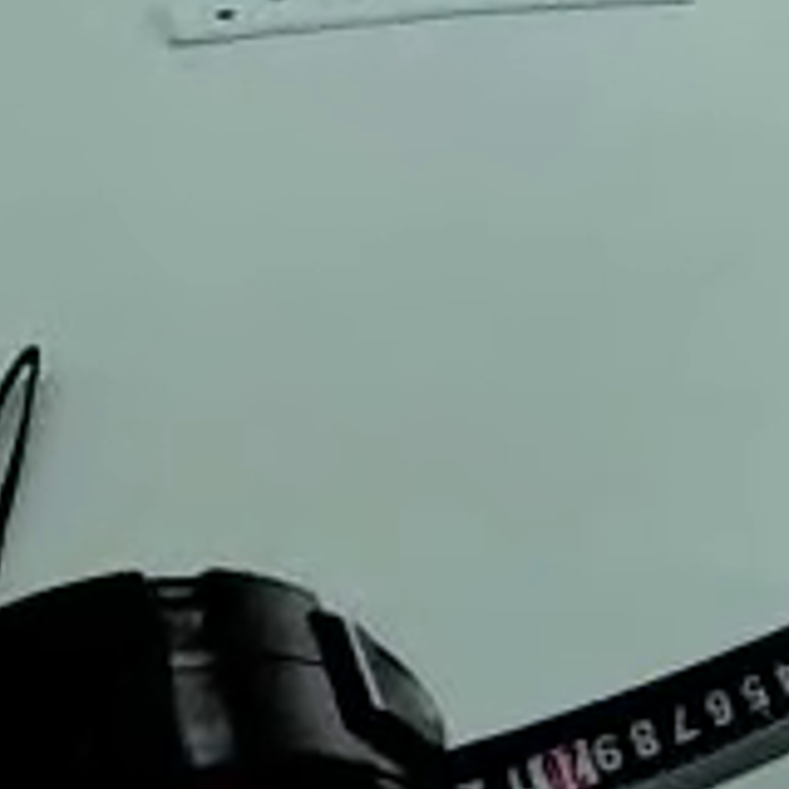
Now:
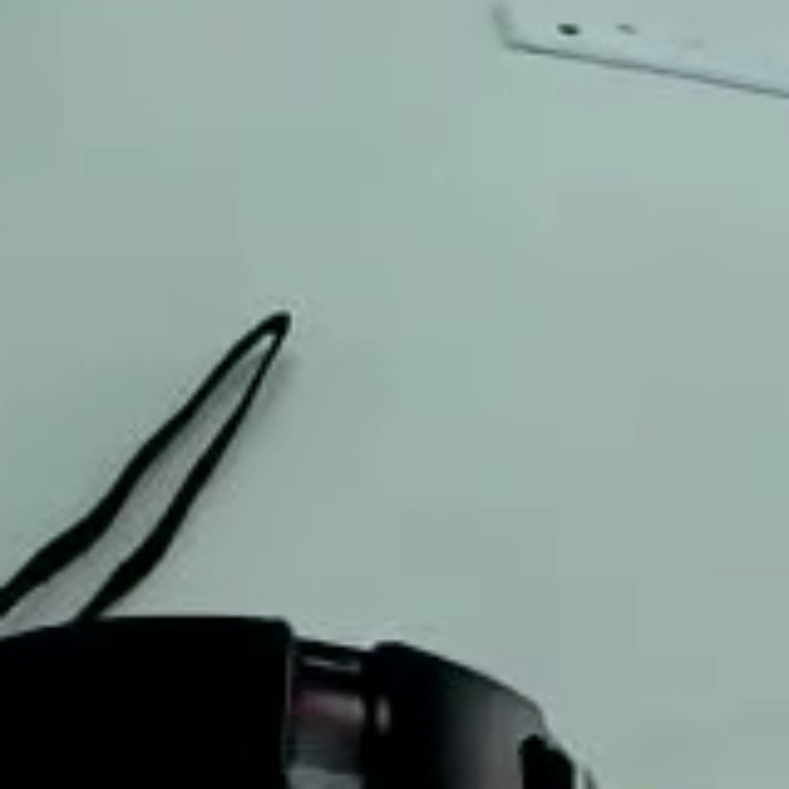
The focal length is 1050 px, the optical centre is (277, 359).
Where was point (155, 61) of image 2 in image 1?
out of view
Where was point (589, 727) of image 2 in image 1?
[374, 604]
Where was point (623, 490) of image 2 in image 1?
[355, 409]
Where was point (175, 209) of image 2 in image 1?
out of view
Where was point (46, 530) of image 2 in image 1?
out of view
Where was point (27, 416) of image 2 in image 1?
out of view
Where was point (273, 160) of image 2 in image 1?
out of view
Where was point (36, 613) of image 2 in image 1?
out of view
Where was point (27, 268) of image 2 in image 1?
out of view
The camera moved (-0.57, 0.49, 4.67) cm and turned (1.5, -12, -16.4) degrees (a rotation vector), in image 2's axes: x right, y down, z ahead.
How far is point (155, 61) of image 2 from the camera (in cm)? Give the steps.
In image 1: out of view, so can't triangulate
Estimated depth ≈ 38.6 cm
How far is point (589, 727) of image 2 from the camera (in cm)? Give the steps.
In image 1: (374, 604)
Lens distortion: too large to triangulate
Estimated depth ≈ 18.3 cm
